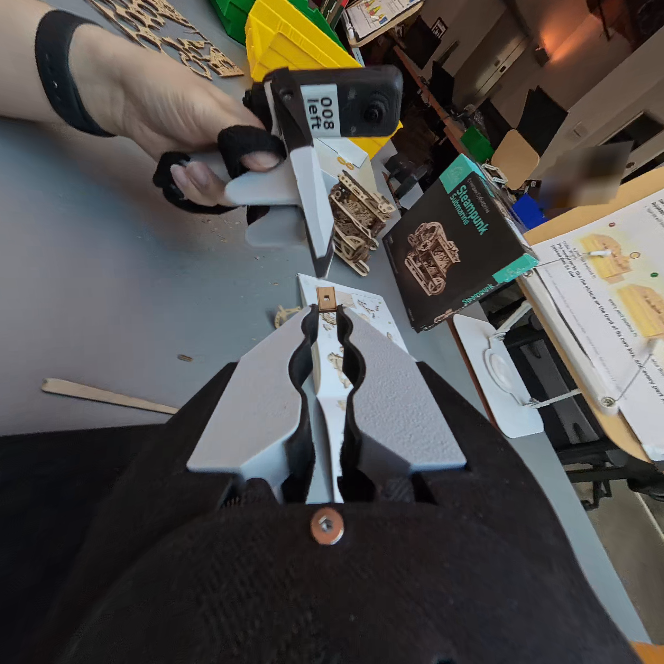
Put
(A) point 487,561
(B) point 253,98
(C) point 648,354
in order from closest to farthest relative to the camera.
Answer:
(A) point 487,561, (B) point 253,98, (C) point 648,354

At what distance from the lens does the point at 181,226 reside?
27.7 cm

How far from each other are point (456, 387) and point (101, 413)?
1.350 ft

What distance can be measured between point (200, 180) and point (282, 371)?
0.18m

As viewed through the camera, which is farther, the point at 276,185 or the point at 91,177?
the point at 91,177

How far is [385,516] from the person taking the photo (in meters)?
0.05

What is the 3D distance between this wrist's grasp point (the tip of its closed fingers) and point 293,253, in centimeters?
22.4

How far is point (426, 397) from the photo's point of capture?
8.2 cm

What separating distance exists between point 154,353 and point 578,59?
24.454 feet

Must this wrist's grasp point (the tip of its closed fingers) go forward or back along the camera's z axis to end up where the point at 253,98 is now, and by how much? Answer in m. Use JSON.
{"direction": "forward", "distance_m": 0.069}

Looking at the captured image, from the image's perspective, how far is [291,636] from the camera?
39 millimetres

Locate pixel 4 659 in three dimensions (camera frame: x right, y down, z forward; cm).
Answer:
(-12.8, 12.8, 10.9)

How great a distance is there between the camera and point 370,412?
0.252 ft

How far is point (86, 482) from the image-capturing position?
0.14m

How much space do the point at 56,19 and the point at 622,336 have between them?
591 mm

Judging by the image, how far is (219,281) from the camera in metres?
0.27

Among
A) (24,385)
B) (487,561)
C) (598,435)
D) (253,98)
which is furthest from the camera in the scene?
(598,435)

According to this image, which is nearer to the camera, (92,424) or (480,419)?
(480,419)

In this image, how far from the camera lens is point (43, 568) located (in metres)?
0.12

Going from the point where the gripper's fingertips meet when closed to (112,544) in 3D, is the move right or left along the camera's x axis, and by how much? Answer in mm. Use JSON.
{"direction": "left", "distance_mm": 39}

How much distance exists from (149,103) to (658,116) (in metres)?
5.57

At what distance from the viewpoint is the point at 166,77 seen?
0.17 meters

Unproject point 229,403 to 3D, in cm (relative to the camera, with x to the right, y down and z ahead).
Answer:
(-2.9, 2.0, 8.0)

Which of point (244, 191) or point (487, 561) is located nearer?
point (487, 561)

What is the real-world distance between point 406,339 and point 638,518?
3787mm

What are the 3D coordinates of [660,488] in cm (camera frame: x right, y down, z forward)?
(203.3, 96.8, 172.3)

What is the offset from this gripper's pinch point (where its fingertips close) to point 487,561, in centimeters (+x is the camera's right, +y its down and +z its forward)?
(2.7, 5.1, -10.7)
